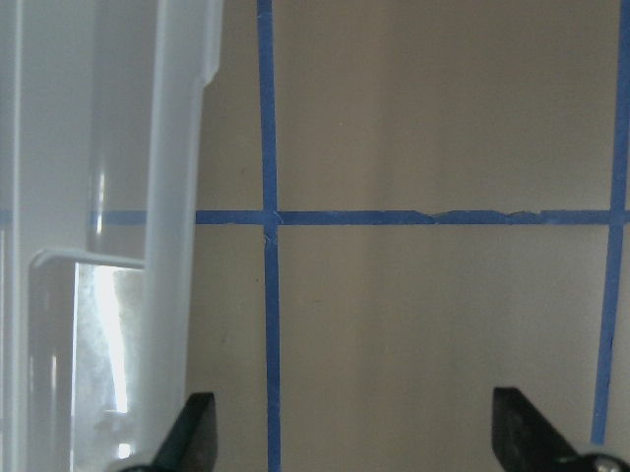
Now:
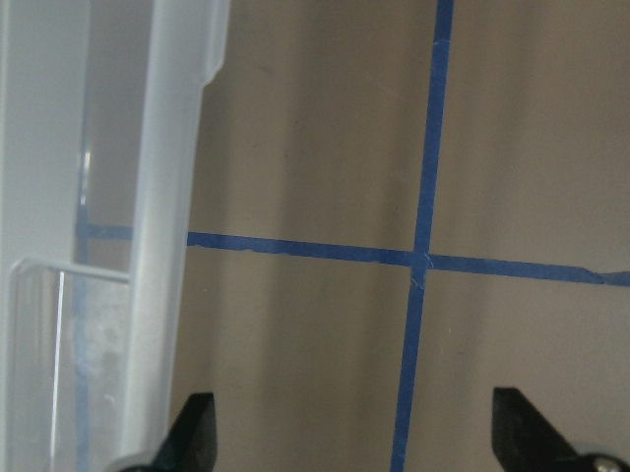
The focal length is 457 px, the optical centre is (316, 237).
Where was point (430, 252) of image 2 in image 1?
[279, 209]
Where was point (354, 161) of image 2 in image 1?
[200, 131]
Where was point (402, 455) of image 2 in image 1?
[276, 405]
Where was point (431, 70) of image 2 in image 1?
[258, 41]
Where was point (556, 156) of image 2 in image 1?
[378, 111]
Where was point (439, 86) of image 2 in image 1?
[267, 55]
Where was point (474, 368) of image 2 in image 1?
[331, 314]
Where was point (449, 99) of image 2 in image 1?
[277, 67]
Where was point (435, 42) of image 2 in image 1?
[258, 16]
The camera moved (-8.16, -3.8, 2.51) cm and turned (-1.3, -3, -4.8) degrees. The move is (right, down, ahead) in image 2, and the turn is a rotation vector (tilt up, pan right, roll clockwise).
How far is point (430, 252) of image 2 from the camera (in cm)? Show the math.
Match in image 1: (279, 209)
Lens distortion: small
Corrected for the turn = (279, 209) rotated by (1.3, 3, 4.8) degrees = (306, 197)
Shift in x = 306 - 430 = -124 px
Pixels from centre = 306 - 316 = -10 px
Depth = (focal length * move right - pixels from centre * move ahead) / shift = (457 * (-8.16) - (-10) * 2.51) / (-124) = (-3729.12 - (-25.1)) / (-124) = -3704.02 / (-124) = 29.9 cm
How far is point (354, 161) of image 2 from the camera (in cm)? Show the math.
Match in image 1: (200, 131)
Lens distortion: small
Corrected for the turn = (200, 131) rotated by (1.3, 3, 4.8) degrees = (234, 113)
Shift in x = 234 - 354 = -120 px
Pixels from centre = 234 - 316 = -82 px
Depth = (focal length * move right - pixels from centre * move ahead) / shift = (457 * (-8.16) - (-82) * 2.51) / (-120) = (-3729.12 - (-205.82)) / (-120) = -3523.3 / (-120) = 29.4 cm
